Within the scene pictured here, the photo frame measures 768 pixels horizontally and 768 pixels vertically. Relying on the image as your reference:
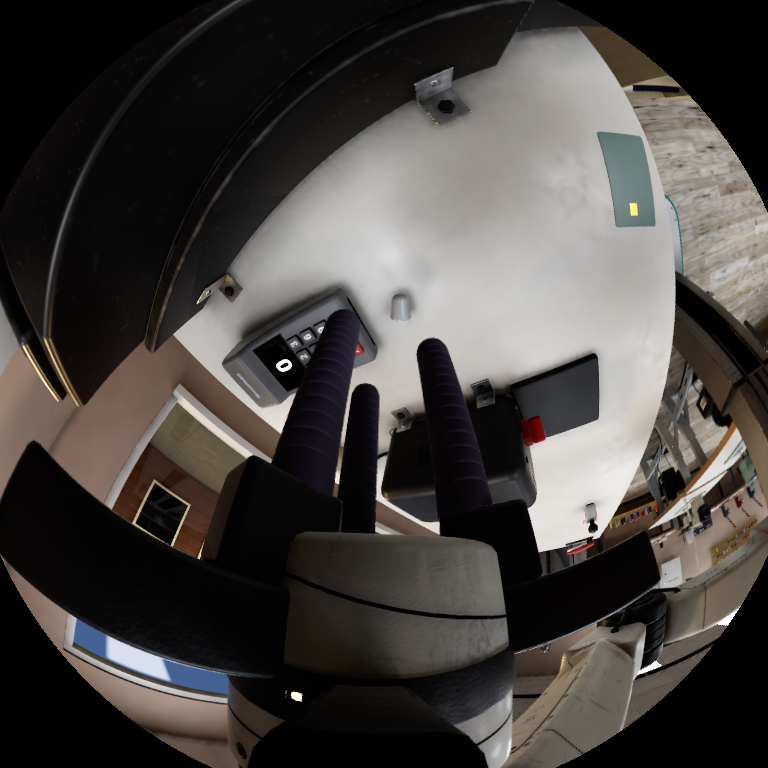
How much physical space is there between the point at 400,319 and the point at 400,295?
2.1 cm

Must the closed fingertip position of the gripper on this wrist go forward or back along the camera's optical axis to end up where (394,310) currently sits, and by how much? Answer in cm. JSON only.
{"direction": "forward", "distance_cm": 7.2}

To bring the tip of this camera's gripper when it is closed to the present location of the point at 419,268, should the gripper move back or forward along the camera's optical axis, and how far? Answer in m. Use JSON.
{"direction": "forward", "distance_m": 0.056}

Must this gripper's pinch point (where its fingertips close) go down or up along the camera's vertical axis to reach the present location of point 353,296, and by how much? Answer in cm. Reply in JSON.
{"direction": "up", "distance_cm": 6.4}

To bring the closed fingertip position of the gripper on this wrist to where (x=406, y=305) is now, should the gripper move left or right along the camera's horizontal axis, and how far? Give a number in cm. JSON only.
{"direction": "right", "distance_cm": 2.1}

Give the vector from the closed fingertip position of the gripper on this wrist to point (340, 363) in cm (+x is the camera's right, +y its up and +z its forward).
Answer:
(-1.3, -1.0, -5.4)

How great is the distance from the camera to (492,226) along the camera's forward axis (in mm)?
158

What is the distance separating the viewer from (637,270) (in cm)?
13.5

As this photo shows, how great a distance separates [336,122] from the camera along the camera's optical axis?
0.286ft

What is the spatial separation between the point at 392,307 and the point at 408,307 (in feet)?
0.045

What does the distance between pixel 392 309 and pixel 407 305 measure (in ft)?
0.045

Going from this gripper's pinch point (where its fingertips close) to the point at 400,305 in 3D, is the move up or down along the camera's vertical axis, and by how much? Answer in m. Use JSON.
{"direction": "up", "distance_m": 0.049}

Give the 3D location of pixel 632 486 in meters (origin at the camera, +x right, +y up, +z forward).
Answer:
(3.520, -1.452, 2.131)

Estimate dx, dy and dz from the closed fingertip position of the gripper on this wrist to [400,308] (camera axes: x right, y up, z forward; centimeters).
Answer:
(1.6, 4.7, 6.9)

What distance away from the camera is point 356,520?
0.085 meters

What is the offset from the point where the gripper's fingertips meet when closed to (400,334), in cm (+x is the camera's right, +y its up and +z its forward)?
(1.8, 3.1, 10.6)

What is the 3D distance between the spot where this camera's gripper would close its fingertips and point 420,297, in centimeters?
10.1

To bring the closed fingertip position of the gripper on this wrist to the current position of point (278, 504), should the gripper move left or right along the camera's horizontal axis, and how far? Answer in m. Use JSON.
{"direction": "left", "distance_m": 0.018}

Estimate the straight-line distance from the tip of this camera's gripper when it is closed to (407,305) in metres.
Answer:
0.089

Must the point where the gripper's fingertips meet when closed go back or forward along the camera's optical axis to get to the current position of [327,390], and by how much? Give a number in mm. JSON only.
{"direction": "back", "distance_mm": 67}
